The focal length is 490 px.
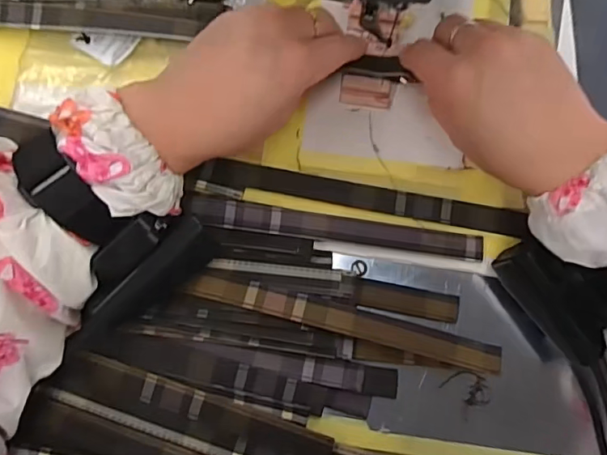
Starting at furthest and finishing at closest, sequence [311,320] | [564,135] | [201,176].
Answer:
[201,176]
[311,320]
[564,135]

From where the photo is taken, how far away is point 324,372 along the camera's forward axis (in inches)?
10.68

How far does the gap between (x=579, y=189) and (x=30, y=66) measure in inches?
12.99

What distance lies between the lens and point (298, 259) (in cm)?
28.1

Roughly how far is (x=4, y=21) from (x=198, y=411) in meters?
0.273

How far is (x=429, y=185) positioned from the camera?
297 mm

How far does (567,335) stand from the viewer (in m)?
0.262

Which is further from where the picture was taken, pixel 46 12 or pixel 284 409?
pixel 46 12

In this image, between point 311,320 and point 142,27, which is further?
point 142,27

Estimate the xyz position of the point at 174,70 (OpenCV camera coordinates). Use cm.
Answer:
(-6.7, -8.1, 25.3)

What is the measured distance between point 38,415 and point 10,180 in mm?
132

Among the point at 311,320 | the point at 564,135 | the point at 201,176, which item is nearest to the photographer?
the point at 564,135

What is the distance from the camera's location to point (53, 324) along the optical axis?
0.240 meters

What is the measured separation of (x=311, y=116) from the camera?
12.25 inches

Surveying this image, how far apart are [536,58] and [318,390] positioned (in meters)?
0.204

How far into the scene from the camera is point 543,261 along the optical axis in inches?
9.98

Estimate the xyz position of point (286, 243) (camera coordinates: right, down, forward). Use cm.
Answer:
(-1.0, 0.9, 28.4)

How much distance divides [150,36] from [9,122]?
10.2 centimetres

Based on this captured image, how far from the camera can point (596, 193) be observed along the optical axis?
0.222 metres

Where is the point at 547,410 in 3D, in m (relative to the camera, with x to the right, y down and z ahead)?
(0.174, 0.130, 0.348)

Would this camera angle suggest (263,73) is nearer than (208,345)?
Yes

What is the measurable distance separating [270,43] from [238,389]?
18.4 centimetres

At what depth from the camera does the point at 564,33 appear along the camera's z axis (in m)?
0.328
